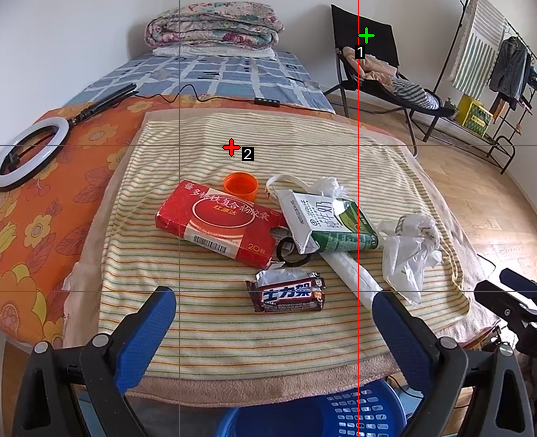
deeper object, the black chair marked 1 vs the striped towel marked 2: the black chair
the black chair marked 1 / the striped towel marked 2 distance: 162 centimetres
